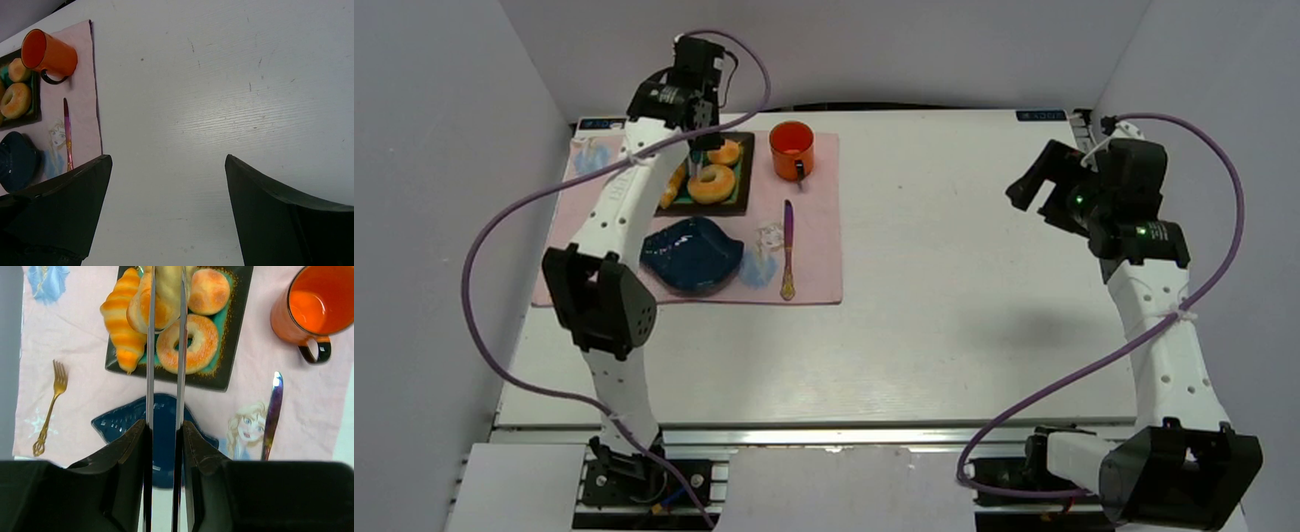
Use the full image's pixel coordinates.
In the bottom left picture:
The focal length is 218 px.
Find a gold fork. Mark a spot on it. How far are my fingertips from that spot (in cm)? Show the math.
Where the fingertips would meet: pixel (165, 425), depth ≈ 14.9 cm
Gold fork: pixel (60, 384), depth ≈ 40.7 cm
Ahead = object depth − fingertip depth = 40.7 − 14.9 = 25.8 cm
Right of the fingertips ≈ -20.6 cm
Down from the fingertips ≈ -4.8 cm
Total distance = √(ahead² + right² + down²) = √(25.8² + (-20.6)² + (-4.8)²) = 33.4 cm
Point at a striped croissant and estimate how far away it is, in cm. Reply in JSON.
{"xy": [122, 321], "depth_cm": 31.4}
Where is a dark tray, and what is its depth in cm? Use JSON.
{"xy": [235, 332], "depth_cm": 33.6}
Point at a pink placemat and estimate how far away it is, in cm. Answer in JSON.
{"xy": [66, 338], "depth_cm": 39.4}
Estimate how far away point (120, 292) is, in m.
0.315
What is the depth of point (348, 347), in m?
0.326
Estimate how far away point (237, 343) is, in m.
0.338
